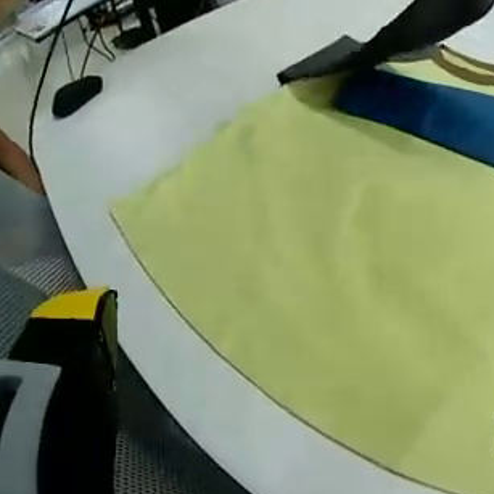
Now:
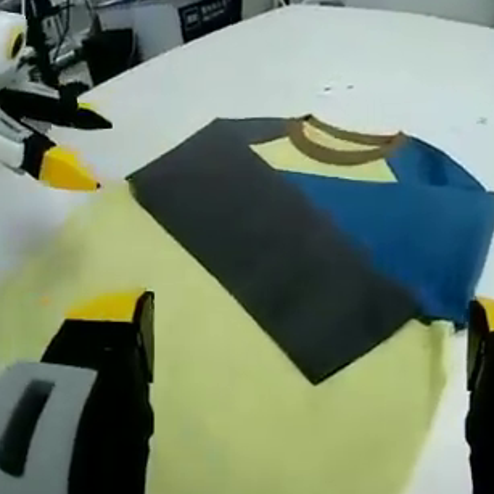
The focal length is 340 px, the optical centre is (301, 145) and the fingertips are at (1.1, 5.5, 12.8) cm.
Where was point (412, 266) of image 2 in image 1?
out of view
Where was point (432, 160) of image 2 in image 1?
out of view
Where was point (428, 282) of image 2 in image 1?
out of view
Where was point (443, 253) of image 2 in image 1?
out of view
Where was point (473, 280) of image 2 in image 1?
out of view
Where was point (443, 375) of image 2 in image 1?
out of view
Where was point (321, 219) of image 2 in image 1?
[476, 121]
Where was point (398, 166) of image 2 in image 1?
out of view
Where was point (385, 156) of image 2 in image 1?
out of view
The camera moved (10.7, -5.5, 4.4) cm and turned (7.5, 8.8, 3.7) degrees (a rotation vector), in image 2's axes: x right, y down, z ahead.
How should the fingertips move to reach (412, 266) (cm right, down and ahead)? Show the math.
In image 1: out of view, so can't triangulate
Depth by eye ≈ 23.1 cm
Right of the camera ≈ 8.2 cm
Down from the camera ≈ 9.0 cm
From the fingertips = (right, down, depth) − fingertips = (8.2, 9.0, 23.1) − (1.1, 5.5, 12.8) = (7.1, 3.5, 10.3) cm
Between the fingers? no
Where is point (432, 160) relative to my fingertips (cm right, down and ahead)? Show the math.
In image 1: out of view, so can't triangulate
Depth by eye ≈ 32.2 cm
Right of the camera ≈ 13.1 cm
Down from the camera ≈ 1.5 cm
From the fingertips = (right, down, depth) − fingertips = (13.1, 1.5, 32.2) − (1.1, 5.5, 12.8) = (12.0, -4.0, 19.4) cm
Between the fingers? no
